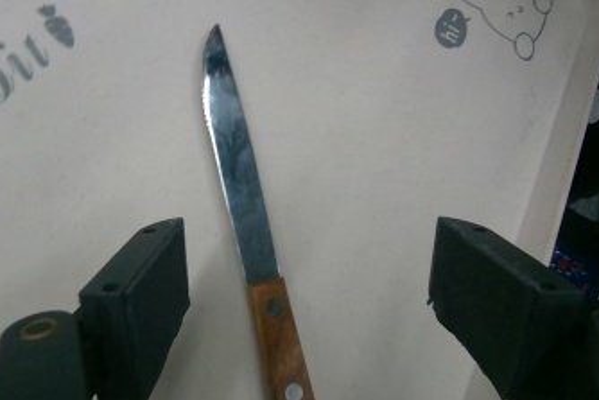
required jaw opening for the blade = 1.5 cm
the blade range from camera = 15.7 cm
